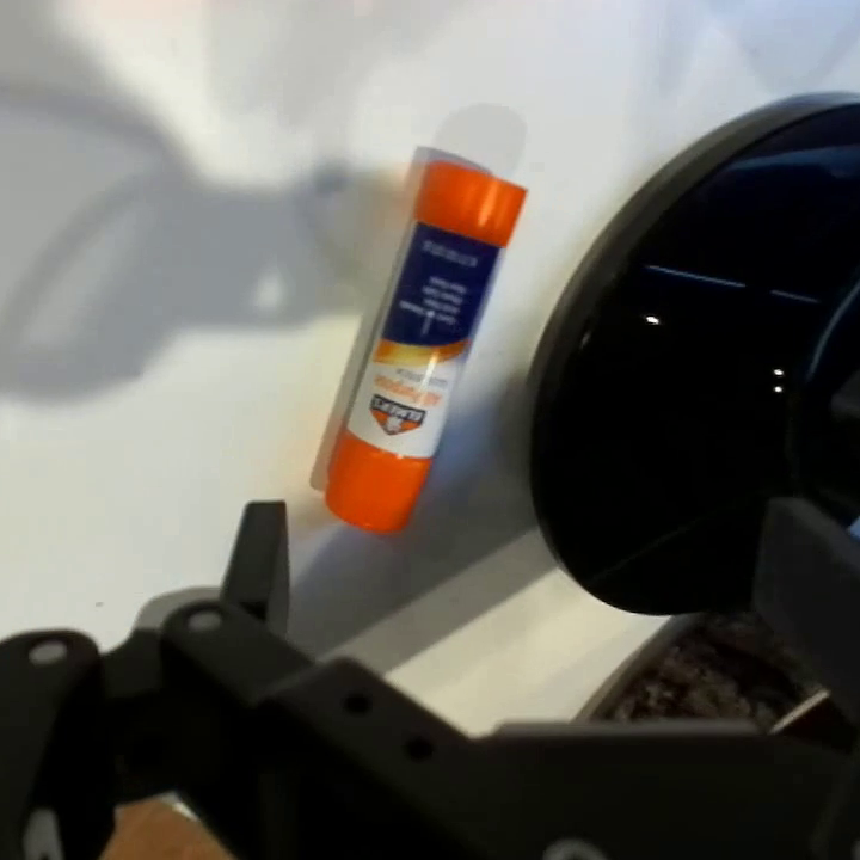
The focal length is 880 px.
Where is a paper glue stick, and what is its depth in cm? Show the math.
Location: (415, 346)
Endpoints: (360, 527), (478, 171)
Size in the image = √((478 − 360)² + (527 − 171)²) = 375 px
True size ≈ 10.4 cm
Distance = focal length × true size / size in the image = 880 × 10.4 / 375 = 24.4 cm
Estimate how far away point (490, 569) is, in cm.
32.0
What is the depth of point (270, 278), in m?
0.239
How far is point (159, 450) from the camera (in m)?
0.247
